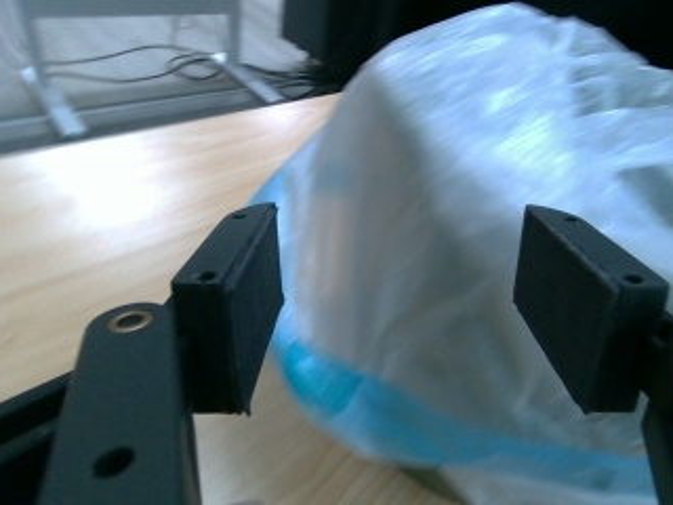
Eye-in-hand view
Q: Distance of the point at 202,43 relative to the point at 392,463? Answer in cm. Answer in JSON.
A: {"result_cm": 243.6}
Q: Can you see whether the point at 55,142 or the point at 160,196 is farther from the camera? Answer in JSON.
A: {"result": "point at 55,142"}
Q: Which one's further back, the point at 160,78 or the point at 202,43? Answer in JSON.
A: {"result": "point at 202,43"}
